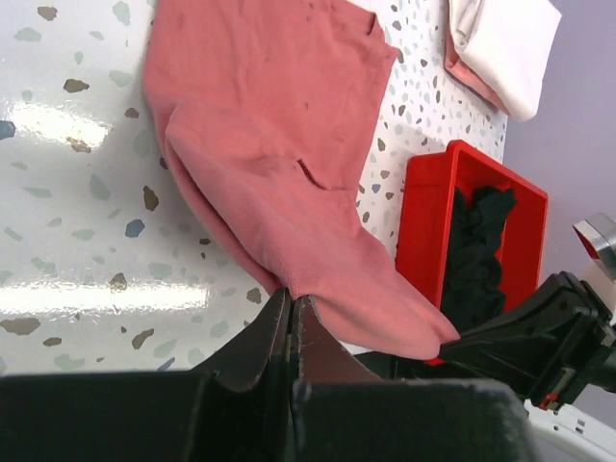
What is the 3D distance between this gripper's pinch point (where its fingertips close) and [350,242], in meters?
0.246

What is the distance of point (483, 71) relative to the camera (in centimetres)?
57.3

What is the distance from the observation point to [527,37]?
628mm

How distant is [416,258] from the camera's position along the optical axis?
50.7 cm

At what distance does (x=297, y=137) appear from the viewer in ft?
1.227

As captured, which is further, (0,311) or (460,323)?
(460,323)

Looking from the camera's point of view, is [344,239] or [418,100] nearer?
[344,239]

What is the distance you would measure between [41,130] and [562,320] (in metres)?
0.393

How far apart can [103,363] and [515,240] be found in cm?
78.4

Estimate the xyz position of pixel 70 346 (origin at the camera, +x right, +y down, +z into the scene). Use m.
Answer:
(-0.172, 0.079, 0.262)

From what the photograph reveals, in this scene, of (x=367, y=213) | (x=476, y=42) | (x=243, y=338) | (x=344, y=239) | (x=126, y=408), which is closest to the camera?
(x=126, y=408)

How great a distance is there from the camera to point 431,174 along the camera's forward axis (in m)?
0.498

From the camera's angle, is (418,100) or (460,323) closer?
(418,100)

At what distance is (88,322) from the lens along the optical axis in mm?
269

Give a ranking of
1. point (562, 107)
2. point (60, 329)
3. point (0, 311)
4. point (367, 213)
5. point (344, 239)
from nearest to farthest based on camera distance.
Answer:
point (0, 311), point (60, 329), point (344, 239), point (367, 213), point (562, 107)

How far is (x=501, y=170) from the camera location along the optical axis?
0.579 metres

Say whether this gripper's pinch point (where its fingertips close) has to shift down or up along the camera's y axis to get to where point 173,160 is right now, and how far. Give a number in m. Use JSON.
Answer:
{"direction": "up", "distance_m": 0.076}

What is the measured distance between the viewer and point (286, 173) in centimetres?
35.0

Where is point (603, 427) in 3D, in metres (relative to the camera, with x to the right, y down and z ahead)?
(0.366, 0.245, 0.471)

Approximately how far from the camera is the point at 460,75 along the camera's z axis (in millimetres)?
587

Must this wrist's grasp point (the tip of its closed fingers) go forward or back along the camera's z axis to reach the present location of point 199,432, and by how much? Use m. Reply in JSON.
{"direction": "back", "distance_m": 0.112}

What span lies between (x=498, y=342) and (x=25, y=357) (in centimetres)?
35.5

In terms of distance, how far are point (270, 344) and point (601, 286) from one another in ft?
1.023

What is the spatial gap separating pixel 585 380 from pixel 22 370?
0.409 m

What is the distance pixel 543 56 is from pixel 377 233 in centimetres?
48.8

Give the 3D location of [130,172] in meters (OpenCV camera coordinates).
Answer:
(-0.138, -0.046, 0.280)

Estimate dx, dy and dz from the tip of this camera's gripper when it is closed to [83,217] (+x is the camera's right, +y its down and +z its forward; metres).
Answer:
(-0.154, -0.036, 0.113)
